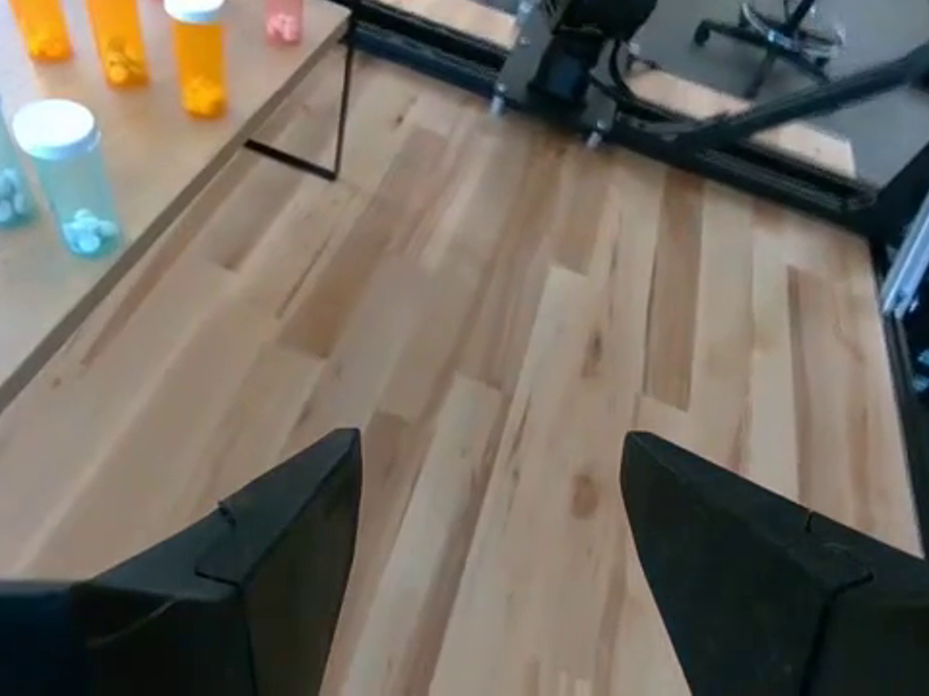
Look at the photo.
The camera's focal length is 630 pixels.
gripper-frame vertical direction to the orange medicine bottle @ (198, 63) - up
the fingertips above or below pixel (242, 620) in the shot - above
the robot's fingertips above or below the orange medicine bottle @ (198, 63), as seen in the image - below
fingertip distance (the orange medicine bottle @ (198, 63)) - 0.293 m
